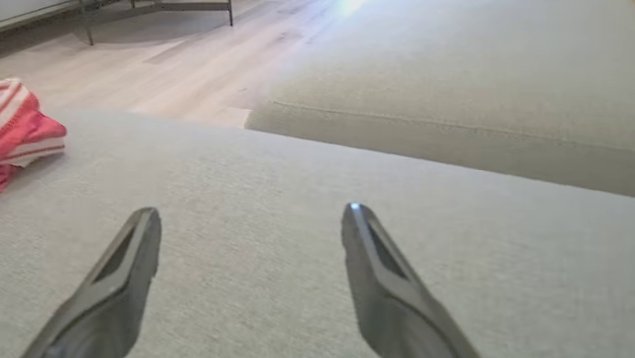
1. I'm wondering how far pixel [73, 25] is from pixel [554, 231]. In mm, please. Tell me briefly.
The straight-line distance between pixel [554, 231] and pixel [73, 25] is 2803 millimetres.
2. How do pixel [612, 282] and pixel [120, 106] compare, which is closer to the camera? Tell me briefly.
Depth-wise, of pixel [612, 282] and pixel [120, 106], the nearer is pixel [612, 282].
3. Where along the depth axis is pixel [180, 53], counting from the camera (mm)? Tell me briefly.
From where the picture was taken, pixel [180, 53] is about 1917 millimetres away.
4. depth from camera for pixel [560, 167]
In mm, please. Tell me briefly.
The z-distance from the camera to pixel [560, 167] is 501 millimetres.
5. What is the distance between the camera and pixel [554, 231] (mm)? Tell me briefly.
The z-distance from the camera to pixel [554, 231] is 297 millimetres.
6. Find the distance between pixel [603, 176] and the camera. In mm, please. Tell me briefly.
The distance from the camera to pixel [603, 176] is 492 millimetres.
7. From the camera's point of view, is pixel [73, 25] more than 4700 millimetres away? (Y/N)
N
